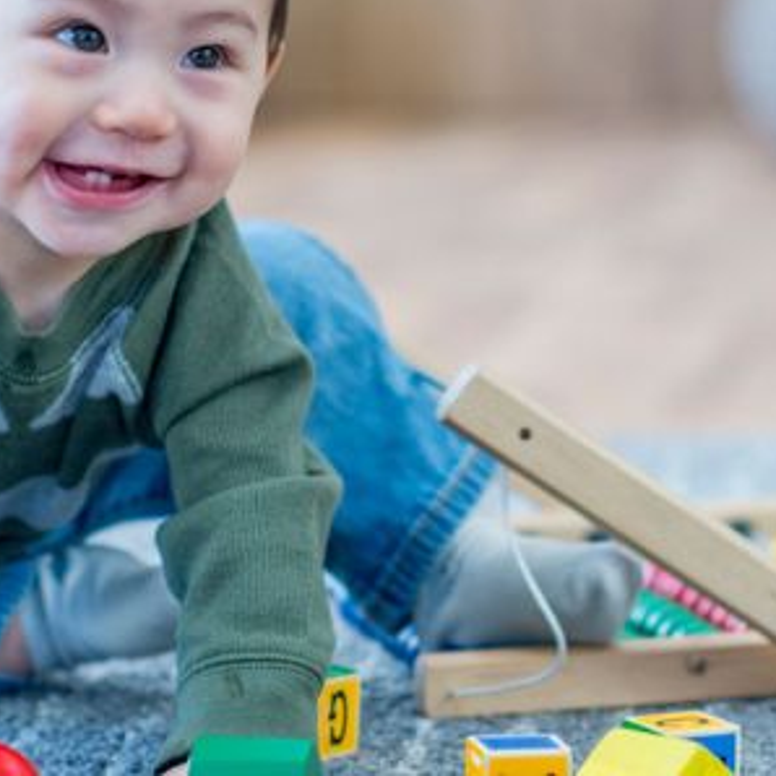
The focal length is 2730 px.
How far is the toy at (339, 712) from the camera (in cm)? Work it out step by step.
Edge pixels: (340, 665), (336, 760)
Physical size ≈ 3.4 cm
Apparent size = √((340 − 336)² + (760 − 665)²) = 95 px
Distance = focal length × physical size ÷ apparent size = 2730 × 3.4 ÷ 95 = 97.7 cm
